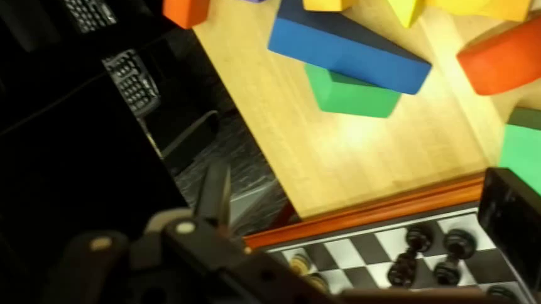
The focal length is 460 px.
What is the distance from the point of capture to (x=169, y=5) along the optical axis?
51.7 centimetres

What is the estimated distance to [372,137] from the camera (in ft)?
1.626

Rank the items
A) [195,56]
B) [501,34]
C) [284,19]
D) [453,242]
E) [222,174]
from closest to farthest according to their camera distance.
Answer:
[222,174]
[501,34]
[284,19]
[453,242]
[195,56]

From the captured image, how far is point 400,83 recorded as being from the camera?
431mm

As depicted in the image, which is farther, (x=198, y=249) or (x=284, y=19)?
(x=284, y=19)

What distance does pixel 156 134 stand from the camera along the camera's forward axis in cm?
182.0

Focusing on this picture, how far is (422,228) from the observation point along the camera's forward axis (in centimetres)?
49.2

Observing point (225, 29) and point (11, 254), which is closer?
point (225, 29)

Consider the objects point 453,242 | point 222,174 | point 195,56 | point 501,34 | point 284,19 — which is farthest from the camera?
point 195,56

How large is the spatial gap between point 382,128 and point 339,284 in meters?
0.245

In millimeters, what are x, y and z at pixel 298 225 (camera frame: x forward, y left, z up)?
(616, -37, -97)

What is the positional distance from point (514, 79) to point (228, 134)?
1.774 metres

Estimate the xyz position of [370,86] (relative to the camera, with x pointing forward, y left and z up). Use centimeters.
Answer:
(43.4, -9.5, 6.2)

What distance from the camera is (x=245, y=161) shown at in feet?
6.863

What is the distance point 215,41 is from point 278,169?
0.182 m

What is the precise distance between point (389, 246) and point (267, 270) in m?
0.468

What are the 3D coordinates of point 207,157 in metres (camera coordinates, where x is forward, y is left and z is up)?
(2.252, 0.310, -0.025)

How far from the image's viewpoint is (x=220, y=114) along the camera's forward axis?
204.6cm

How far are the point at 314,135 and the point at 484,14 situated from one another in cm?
23.9

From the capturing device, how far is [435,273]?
488mm

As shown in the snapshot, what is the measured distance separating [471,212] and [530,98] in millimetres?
123

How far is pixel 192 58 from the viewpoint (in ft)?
6.406

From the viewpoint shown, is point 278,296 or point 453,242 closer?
point 278,296
